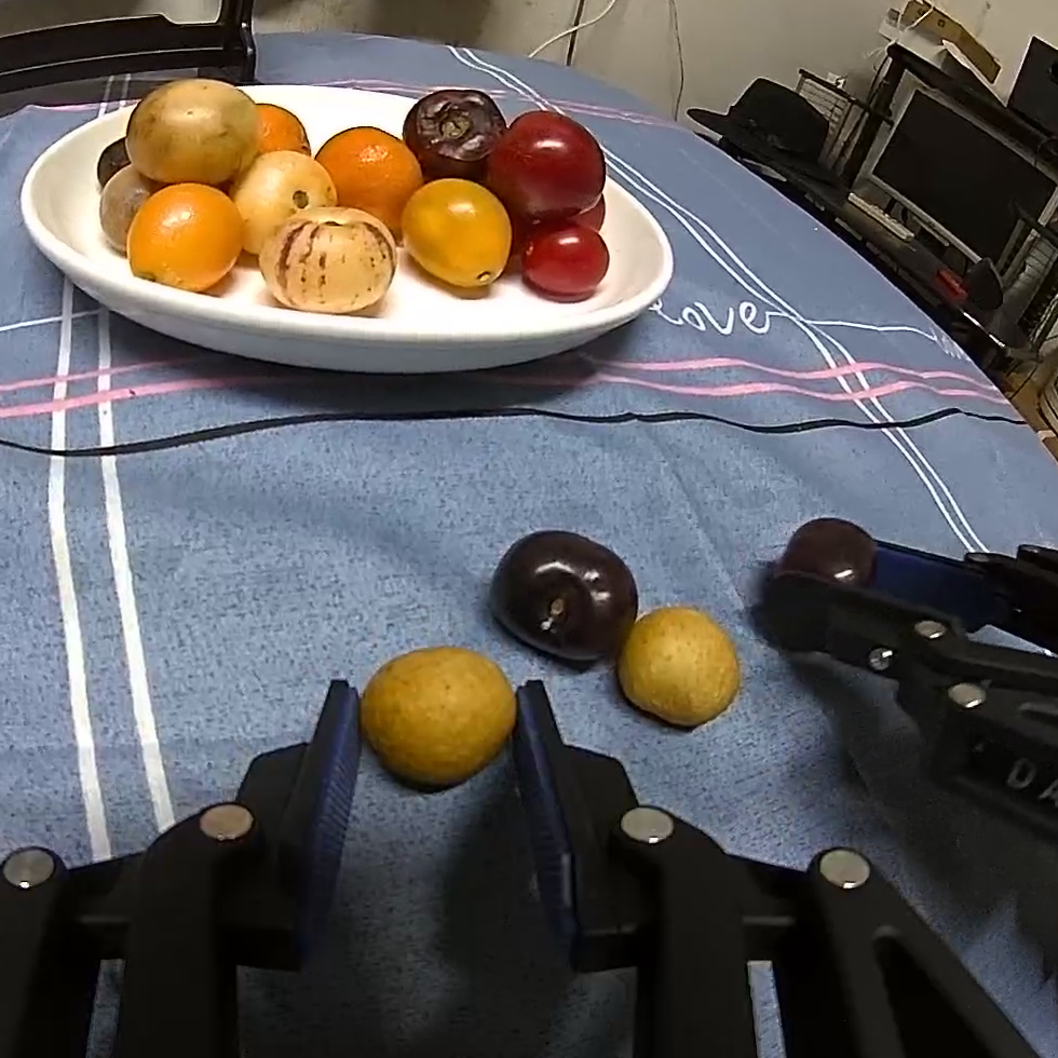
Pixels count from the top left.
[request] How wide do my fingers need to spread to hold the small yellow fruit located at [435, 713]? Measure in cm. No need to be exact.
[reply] Something like 3 centimetres.
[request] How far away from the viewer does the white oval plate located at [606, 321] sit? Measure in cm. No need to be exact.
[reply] About 18 centimetres from the camera.
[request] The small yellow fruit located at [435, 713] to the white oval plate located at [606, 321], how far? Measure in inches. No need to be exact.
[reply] It's about 5 inches.
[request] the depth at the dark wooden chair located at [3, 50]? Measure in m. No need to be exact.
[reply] Around 0.27 metres.
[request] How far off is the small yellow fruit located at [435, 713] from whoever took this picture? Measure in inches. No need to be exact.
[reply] Its depth is about 4 inches.
